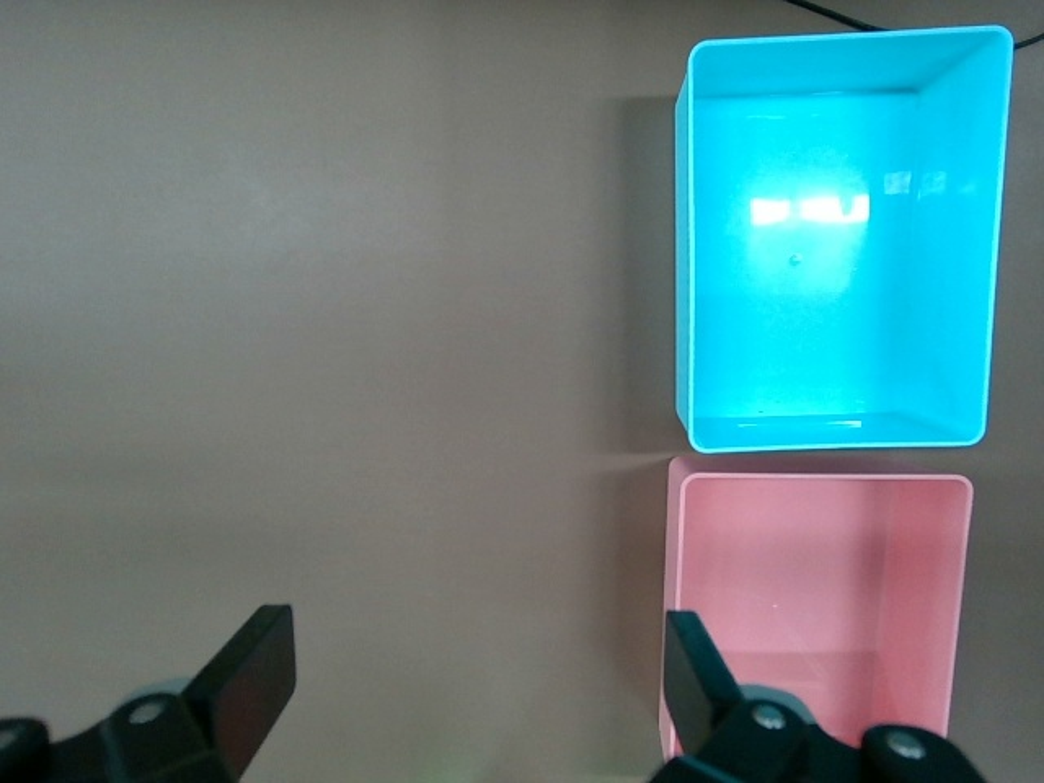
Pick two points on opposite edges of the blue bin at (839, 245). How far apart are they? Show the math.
True span ~ 32.7 cm
Opposite edges: (844, 33), (844, 449)
Span in the image = 449 - 33 = 416 px
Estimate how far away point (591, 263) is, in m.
0.60
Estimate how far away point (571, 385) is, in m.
0.62
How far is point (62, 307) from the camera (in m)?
0.63
